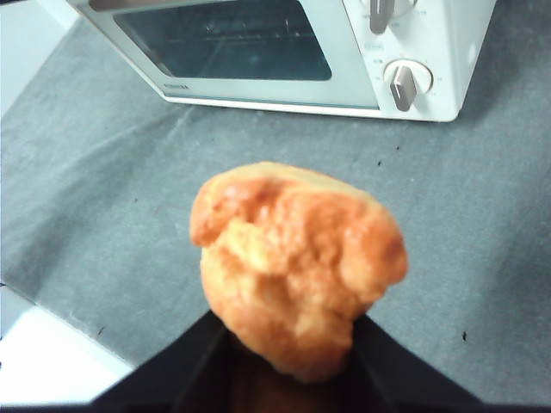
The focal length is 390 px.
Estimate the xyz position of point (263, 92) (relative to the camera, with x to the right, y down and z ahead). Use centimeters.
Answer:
(-2.1, -11.9, 41.1)

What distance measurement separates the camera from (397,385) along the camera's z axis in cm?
7.0

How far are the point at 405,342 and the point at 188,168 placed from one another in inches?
12.49

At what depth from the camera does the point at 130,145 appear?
55.1 cm

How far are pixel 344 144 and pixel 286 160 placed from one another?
2.56 inches

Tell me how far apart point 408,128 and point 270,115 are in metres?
0.164

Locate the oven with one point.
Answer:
(284, 52)

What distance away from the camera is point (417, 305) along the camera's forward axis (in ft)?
0.968

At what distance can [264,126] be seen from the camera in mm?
453

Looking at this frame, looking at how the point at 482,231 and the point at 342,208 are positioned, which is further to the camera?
the point at 482,231

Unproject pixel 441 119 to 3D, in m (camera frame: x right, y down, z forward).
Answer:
(0.131, -0.071, 0.322)

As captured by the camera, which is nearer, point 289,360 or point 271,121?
point 289,360

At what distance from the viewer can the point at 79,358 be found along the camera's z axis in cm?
41.1

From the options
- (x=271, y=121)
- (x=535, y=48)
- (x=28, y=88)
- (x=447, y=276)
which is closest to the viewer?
(x=447, y=276)

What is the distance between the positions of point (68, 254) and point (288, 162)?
311 mm

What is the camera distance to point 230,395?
99 millimetres

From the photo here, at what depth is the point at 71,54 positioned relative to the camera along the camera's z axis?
2.575 feet

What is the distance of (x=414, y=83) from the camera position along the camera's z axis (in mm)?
291

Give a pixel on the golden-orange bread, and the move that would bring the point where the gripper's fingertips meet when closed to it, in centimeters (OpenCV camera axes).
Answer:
(294, 258), offset (0.1, -1.9, -4.3)
